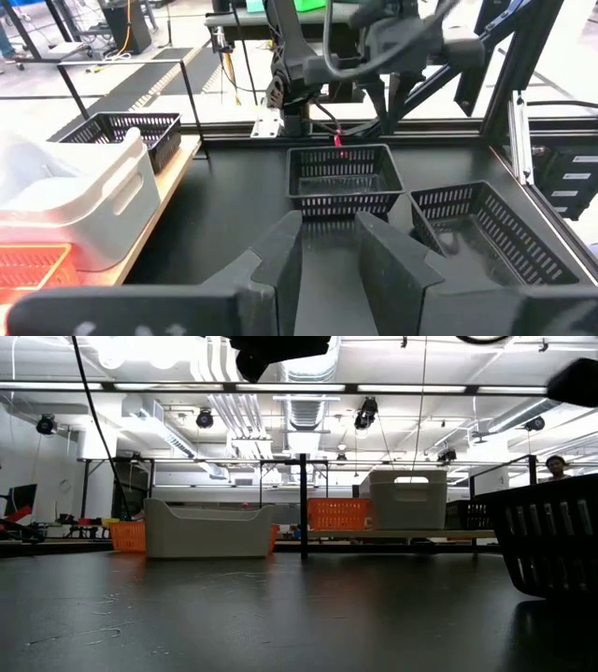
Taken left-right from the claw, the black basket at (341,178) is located 53 millimeters right.
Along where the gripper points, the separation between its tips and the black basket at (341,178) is 363 millimeters.
